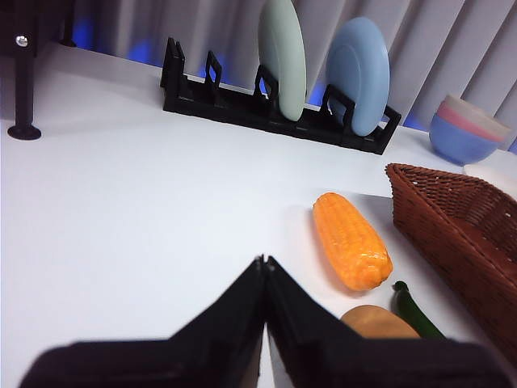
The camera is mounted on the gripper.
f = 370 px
### Would the corn mostly fit inside a crop of the image's right half?
yes

### Relative to the basket near x=472, y=248, is the camera's pointing error a rightward one?
no

### Would pushing the corn toward the gripper mean moving it leftward in the camera's view?
yes

